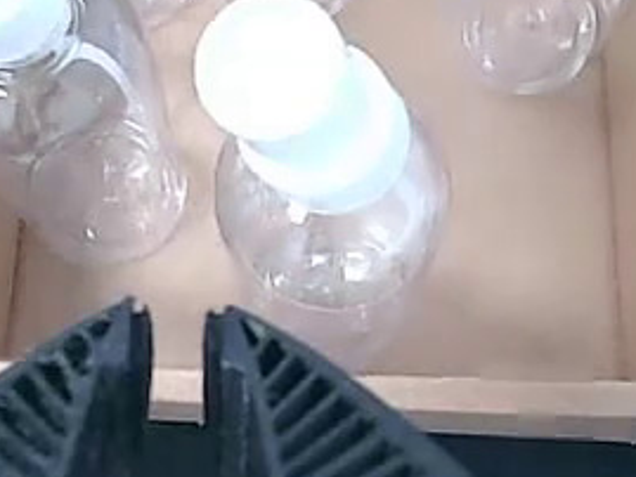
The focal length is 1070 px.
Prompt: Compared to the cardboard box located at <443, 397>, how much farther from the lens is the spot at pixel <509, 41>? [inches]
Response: about 1.6 inches

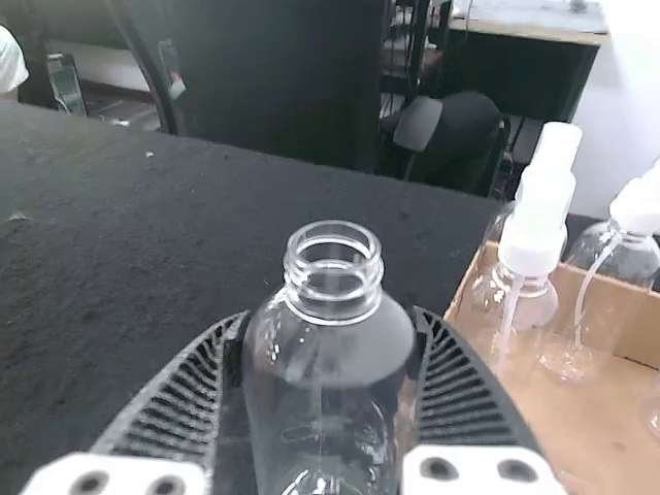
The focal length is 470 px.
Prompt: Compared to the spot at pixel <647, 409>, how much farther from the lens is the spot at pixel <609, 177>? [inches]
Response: about 50.4 inches

